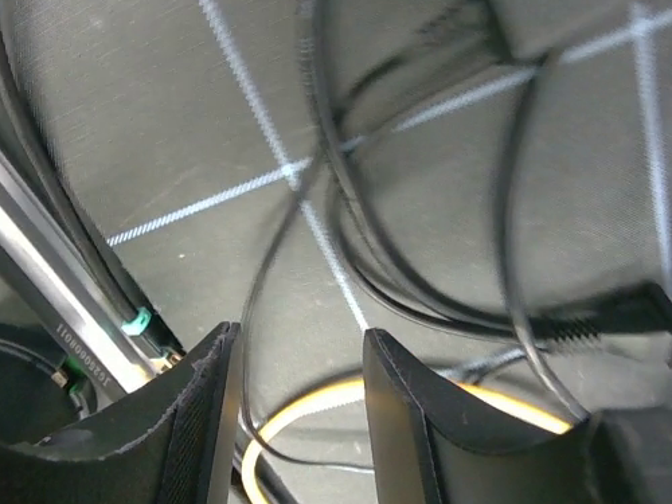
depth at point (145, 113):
165 mm
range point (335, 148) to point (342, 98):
15 mm
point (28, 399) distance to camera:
180 mm
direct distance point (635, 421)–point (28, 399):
199 mm
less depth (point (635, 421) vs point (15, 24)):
Point (635, 421)
